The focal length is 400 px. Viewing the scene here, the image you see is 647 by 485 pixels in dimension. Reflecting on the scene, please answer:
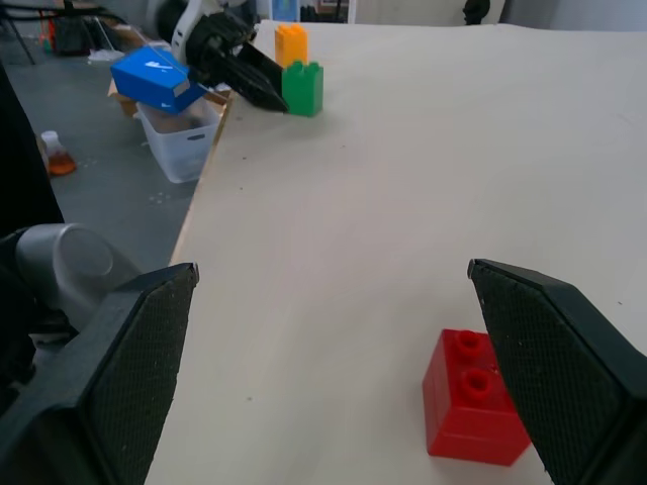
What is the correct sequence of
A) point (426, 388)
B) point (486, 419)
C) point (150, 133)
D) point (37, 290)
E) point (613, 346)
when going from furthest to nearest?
1. point (150, 133)
2. point (37, 290)
3. point (426, 388)
4. point (486, 419)
5. point (613, 346)

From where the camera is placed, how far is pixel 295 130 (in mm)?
351

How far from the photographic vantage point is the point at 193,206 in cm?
26.6

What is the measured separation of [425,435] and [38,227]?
41.6cm

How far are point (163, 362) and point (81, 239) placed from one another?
0.385 meters

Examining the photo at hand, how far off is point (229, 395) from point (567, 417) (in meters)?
0.131

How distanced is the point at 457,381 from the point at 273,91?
311 millimetres

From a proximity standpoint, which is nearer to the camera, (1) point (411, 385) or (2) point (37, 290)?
(1) point (411, 385)

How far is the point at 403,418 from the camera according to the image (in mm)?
159

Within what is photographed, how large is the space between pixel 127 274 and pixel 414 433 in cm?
38.0

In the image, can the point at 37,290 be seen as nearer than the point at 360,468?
No

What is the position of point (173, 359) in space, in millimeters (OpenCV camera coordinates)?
(-30, 26, 84)

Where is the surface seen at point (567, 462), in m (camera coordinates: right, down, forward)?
(0.042, 0.038, 0.066)

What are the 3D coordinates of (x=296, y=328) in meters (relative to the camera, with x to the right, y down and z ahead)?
(-0.009, 0.043, 0.192)

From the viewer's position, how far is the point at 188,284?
95mm

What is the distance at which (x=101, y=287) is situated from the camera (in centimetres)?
40.8

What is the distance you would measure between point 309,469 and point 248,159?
0.230m

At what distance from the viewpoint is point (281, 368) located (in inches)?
6.89

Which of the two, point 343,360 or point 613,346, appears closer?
point 613,346

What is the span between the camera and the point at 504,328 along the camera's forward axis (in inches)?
3.47

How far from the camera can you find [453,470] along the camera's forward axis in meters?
0.144

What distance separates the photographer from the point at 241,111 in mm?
377

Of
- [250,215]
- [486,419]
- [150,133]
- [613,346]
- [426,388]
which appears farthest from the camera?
[150,133]
